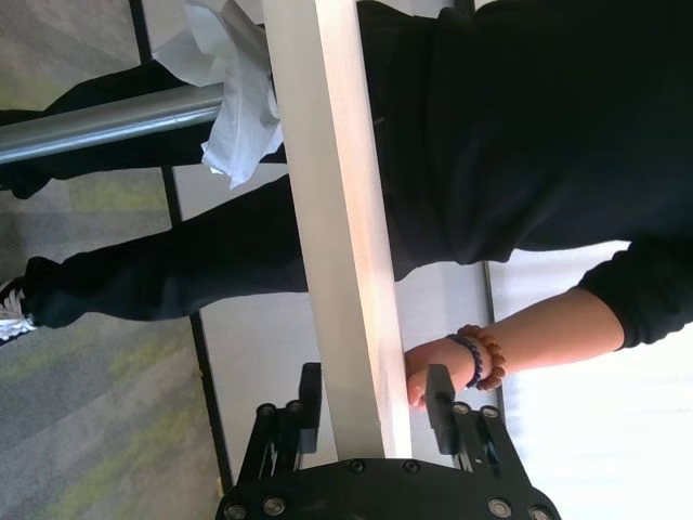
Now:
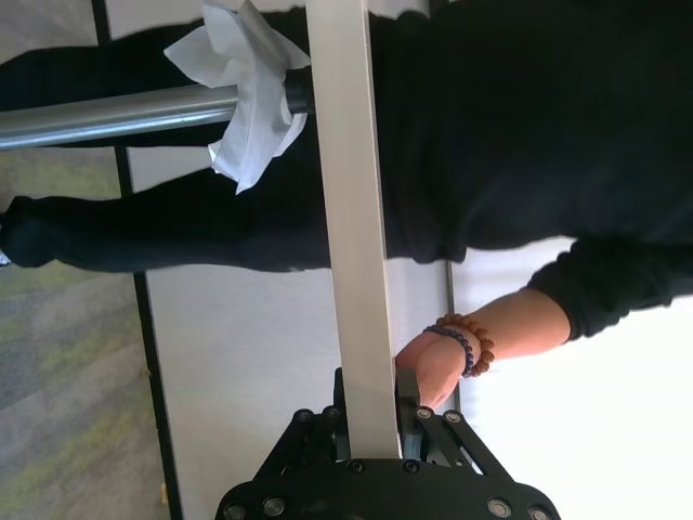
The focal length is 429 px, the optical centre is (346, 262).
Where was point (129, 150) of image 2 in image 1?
[174, 168]
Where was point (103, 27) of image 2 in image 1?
[146, 52]
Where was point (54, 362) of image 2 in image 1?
[119, 365]
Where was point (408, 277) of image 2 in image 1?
[445, 273]
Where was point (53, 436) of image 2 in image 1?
[122, 432]
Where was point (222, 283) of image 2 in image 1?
hidden
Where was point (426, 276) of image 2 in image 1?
[462, 271]
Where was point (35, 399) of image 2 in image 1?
[105, 399]
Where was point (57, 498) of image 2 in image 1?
[129, 489]
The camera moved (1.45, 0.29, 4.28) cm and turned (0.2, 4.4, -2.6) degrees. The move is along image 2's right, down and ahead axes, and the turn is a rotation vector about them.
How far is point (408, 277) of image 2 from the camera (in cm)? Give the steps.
In image 1: (445, 273)
Lens distortion: small
Without the rotation = (445, 273) rotated by (-0.2, -4.4, 2.6) degrees = (410, 278)
Disparity in x = 410 - 408 = 2 px, too small to triangulate
Depth by eye ≈ 128.7 cm
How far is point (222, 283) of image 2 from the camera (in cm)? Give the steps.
In image 1: hidden, so can't triangulate
Depth by eye ≈ 134.0 cm
